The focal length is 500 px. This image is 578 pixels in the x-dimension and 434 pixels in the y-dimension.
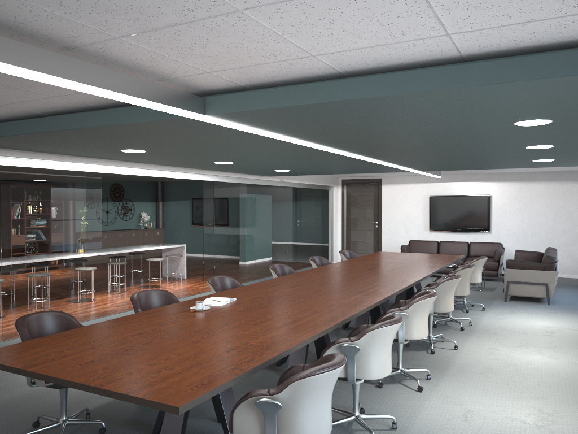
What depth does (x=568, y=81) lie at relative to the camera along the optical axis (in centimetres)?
230

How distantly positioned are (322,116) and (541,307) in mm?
5676

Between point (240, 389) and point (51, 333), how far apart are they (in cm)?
150

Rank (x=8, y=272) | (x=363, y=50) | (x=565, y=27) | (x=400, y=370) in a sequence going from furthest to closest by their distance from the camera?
(x=8, y=272)
(x=400, y=370)
(x=363, y=50)
(x=565, y=27)

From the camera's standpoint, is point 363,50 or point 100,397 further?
point 100,397

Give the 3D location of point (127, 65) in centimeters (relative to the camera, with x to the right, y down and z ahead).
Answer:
(-84, -79, 260)

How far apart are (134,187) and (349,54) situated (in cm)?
1300

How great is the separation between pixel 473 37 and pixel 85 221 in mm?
5048

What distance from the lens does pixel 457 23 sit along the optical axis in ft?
6.59

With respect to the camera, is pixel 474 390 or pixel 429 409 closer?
pixel 429 409

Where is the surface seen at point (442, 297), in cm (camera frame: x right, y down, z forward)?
(154, 80, 500)

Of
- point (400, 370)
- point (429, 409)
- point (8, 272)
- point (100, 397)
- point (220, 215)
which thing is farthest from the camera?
point (220, 215)

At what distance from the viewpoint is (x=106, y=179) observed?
10488 mm

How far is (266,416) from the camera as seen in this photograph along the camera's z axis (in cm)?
220

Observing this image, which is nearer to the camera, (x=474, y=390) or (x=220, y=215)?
(x=474, y=390)

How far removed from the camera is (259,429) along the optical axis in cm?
224

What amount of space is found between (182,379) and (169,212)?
13489mm

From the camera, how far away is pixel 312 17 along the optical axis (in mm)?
1941

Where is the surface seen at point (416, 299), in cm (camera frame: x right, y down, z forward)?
(101, 65, 396)

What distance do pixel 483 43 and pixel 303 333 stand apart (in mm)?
1819

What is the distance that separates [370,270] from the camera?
19.3 ft

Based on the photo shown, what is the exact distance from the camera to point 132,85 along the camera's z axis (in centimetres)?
260

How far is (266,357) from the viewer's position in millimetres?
2501
